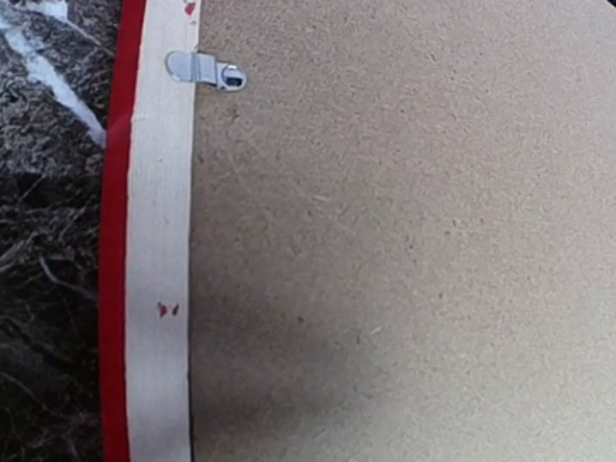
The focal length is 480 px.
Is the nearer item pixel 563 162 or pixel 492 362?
pixel 492 362

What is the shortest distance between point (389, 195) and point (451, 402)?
0.234 feet

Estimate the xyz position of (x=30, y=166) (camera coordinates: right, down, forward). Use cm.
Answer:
(-6.6, -1.6, 10.2)

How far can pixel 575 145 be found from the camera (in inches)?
8.21

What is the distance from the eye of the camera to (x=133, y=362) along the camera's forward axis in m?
0.105

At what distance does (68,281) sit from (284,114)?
0.242ft

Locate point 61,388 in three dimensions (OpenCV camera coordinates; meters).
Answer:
(-0.059, 0.037, 0.101)

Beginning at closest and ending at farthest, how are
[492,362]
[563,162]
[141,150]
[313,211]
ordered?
[141,150]
[313,211]
[492,362]
[563,162]

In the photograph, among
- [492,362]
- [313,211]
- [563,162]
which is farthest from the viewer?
[563,162]

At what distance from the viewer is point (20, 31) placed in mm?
101

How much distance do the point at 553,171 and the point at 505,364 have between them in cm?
9.0

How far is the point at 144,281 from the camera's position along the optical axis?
11.0 centimetres

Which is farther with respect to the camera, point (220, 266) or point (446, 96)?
point (446, 96)

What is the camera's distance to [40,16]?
105 mm

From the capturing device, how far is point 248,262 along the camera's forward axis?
124 millimetres

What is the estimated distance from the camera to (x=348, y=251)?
139 millimetres

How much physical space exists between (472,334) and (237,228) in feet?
0.295

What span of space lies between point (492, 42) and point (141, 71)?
148 millimetres

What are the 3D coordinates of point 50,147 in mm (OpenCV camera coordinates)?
(-62, -21, 105)

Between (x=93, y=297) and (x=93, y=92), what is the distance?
0.174 feet

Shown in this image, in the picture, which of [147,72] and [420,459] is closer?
[147,72]

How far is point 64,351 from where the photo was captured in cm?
10.3

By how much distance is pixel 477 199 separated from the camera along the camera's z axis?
16.8 cm
